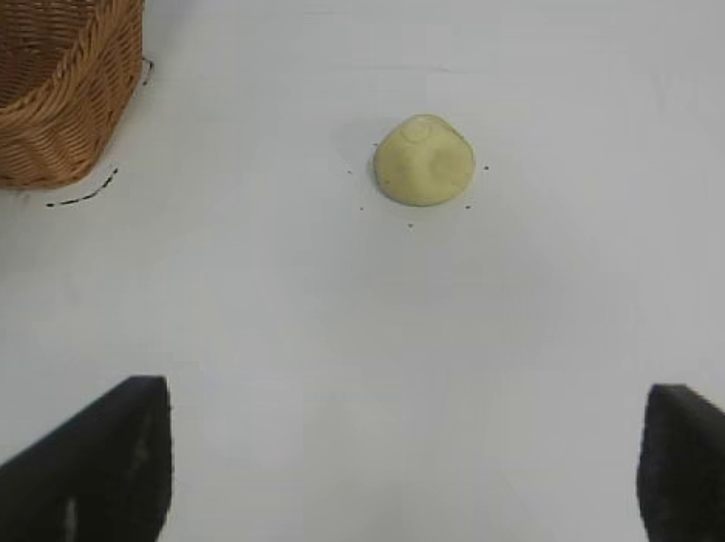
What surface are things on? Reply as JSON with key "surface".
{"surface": "smooth white tabletop"}
closer to camera: the egg yolk pastry @ (425,159) or the spot at pixel (410,98)?
The egg yolk pastry @ (425,159)
hey which is further back, the table @ (603,107) or the spot at pixel (195,20)
The spot at pixel (195,20)
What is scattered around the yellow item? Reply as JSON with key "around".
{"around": "small dark specks"}
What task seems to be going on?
The gripper seems to be about to pick up the yellow pastry-like item, perhaps to put it in the basket.
From the table @ (603,107), how far is the basket @ (16,54)?
42.6 centimeters
Of the spot at pixel (459,332) and the basket @ (16,54), is the latter farther from the camera? Write 1 for yes and 0 for no.
1
